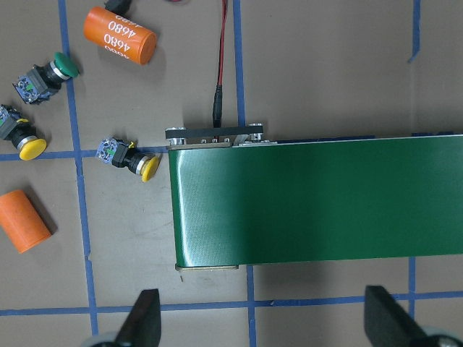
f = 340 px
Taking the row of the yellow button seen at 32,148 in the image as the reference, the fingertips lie below it.
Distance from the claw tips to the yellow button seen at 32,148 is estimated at 424 millimetres.
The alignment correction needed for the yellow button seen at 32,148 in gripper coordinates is 289 millimetres left and 59 millimetres up.
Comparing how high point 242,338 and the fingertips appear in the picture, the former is lower.
